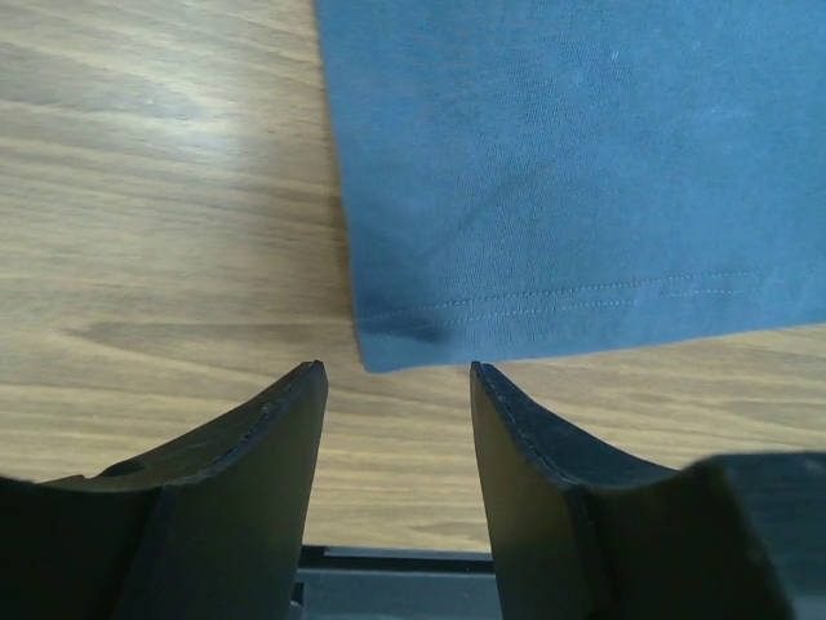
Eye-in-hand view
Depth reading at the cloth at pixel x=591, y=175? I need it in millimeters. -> 133 mm
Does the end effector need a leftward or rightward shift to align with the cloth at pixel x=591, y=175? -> right
